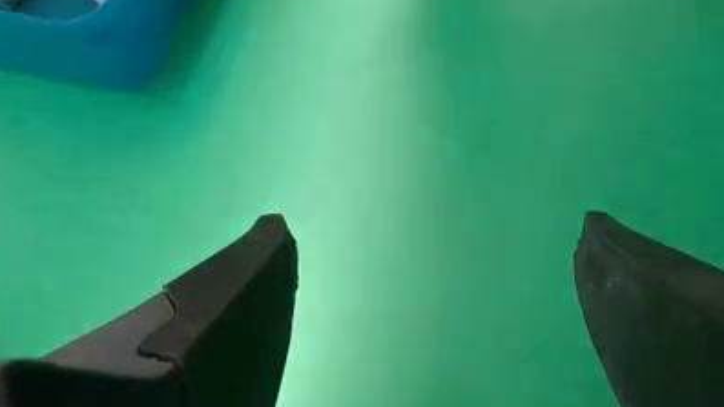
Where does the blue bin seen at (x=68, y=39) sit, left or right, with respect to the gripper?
Left, I think.

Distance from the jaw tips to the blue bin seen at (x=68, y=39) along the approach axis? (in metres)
I'd say 0.162 metres.

